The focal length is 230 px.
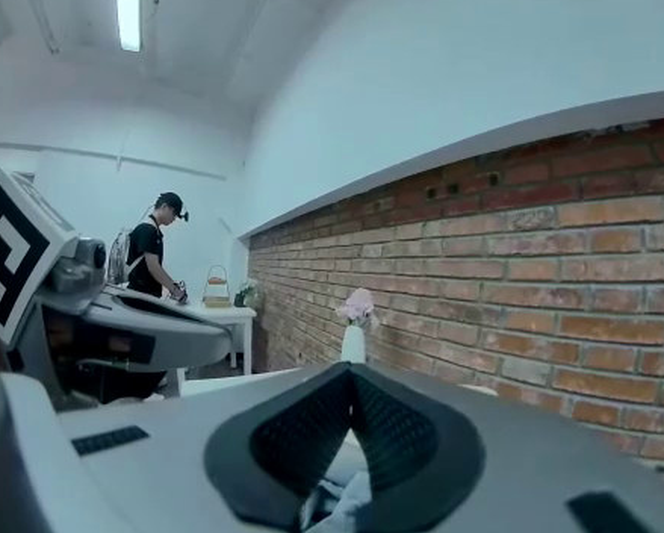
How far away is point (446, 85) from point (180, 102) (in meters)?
3.003

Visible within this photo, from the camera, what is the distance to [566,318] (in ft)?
1.063

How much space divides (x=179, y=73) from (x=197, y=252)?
79.25 inches

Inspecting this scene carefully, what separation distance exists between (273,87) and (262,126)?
0.485 meters

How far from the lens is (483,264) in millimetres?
495

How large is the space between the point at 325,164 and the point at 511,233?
741mm

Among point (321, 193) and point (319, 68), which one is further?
point (319, 68)

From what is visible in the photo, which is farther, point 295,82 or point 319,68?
point 295,82

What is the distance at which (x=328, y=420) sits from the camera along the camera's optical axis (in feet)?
0.297

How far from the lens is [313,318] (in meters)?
1.193

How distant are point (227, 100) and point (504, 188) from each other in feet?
10.317

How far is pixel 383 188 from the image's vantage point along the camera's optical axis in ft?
2.677

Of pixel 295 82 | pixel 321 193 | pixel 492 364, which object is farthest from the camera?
pixel 295 82

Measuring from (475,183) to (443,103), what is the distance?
0.740ft

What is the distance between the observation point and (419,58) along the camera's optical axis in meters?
0.496

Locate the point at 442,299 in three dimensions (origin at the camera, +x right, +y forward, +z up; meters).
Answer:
(0.307, 0.590, -0.094)

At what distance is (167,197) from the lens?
5.604 feet

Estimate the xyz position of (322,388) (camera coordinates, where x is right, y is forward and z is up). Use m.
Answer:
(-0.004, 0.089, -0.050)

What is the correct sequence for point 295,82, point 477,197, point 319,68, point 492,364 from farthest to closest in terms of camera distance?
point 295,82, point 319,68, point 477,197, point 492,364

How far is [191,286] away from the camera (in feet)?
7.610

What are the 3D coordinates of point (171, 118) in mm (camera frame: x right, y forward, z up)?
(-1856, 2042, 1623)

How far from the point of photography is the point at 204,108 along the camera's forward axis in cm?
222.7

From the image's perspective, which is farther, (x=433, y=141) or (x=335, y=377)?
(x=433, y=141)
